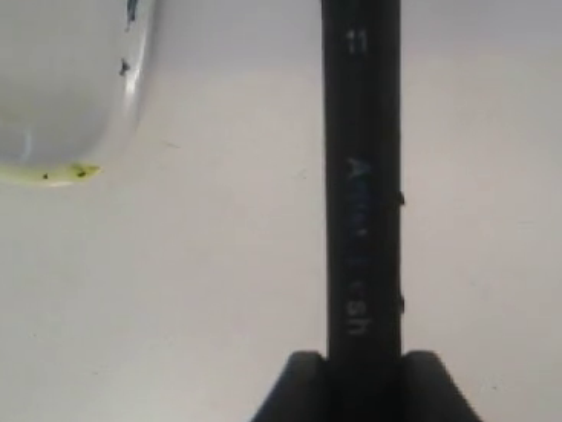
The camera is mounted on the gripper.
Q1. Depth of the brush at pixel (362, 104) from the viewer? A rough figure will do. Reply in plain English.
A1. I'd say 10cm.

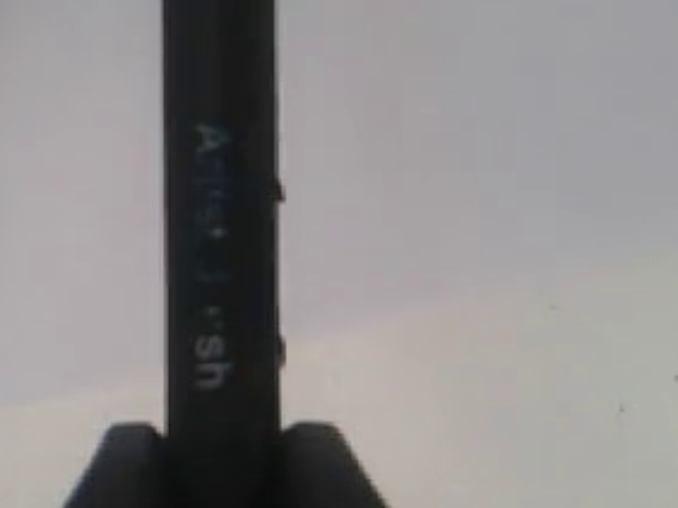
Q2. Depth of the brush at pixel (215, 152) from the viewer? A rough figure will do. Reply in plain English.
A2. I'd say 10cm.

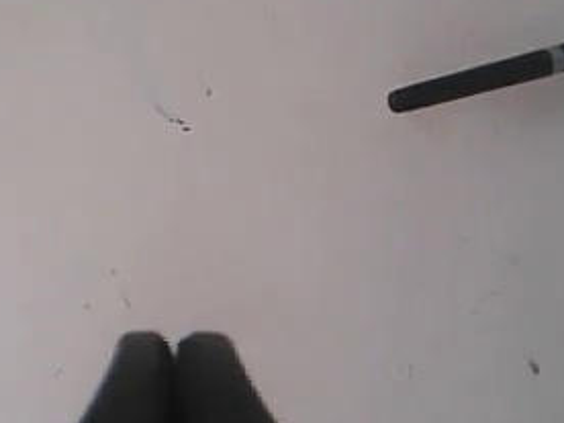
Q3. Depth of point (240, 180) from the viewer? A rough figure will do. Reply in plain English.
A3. I'd say 37cm.

